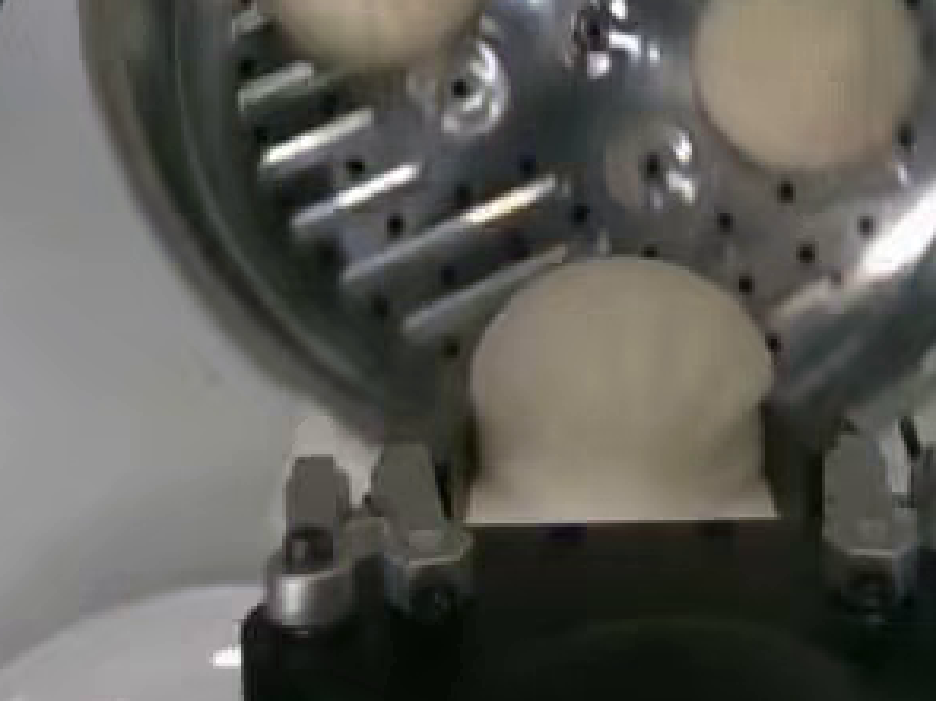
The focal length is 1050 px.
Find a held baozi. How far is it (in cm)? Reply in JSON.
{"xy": [620, 375], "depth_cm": 22.9}
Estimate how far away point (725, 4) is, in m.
0.34
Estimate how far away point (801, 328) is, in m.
0.36
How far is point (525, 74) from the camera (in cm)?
36.3
